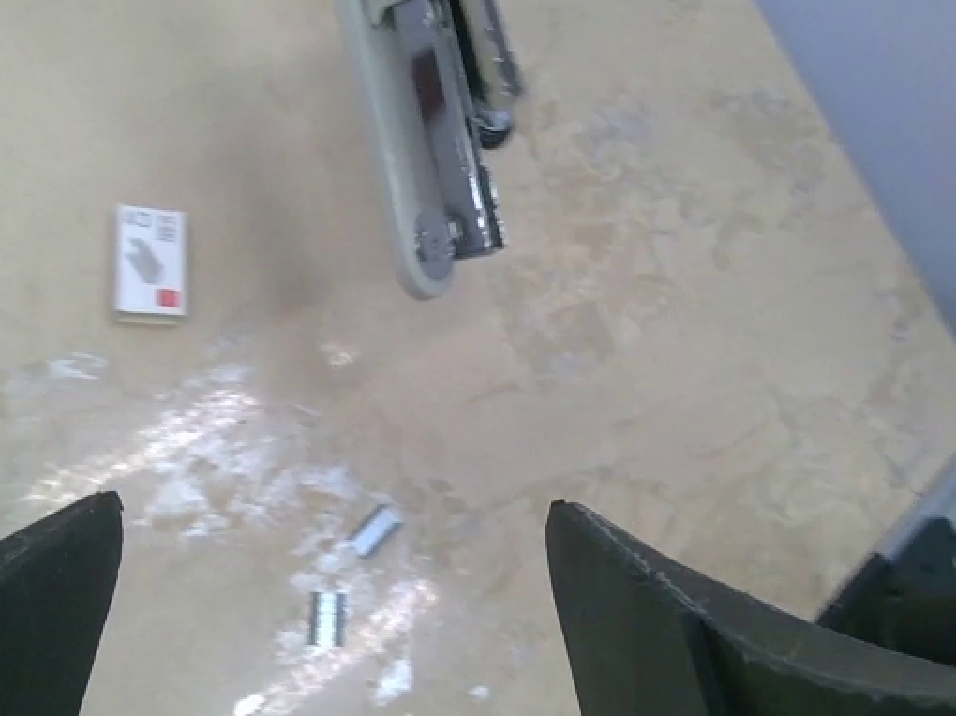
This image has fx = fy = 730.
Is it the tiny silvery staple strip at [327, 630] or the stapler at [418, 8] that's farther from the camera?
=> The tiny silvery staple strip.
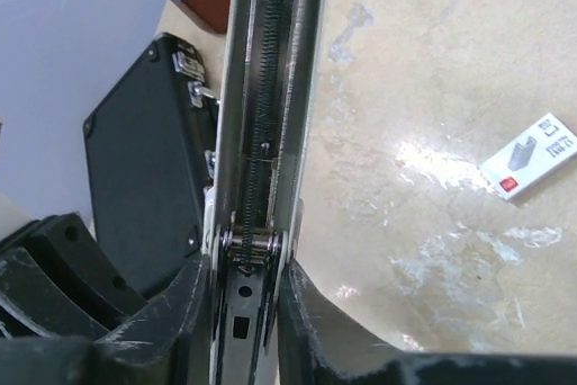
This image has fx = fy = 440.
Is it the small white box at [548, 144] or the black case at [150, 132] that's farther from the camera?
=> The black case.
